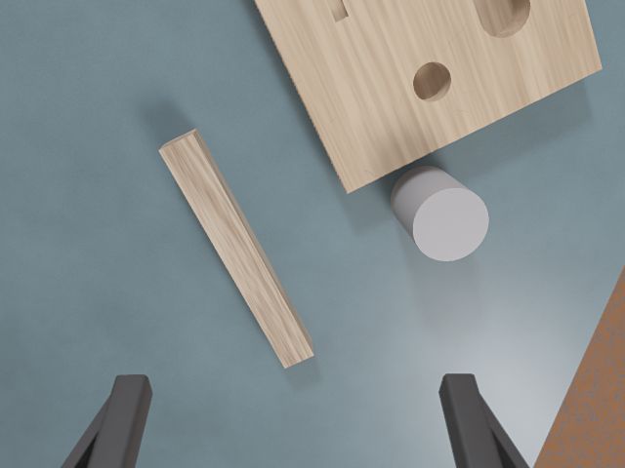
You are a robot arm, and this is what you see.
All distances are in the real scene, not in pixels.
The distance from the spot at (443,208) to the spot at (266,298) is 93 millimetres.
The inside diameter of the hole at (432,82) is 16 millimetres.
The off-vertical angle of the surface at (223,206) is 90°.
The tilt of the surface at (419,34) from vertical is 90°.
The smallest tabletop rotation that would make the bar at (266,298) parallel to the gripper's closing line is 65°.
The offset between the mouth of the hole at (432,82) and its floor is 11 millimetres.
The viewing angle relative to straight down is 21°.
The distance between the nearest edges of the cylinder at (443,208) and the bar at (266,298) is 66 millimetres.
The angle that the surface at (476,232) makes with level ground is 0°.
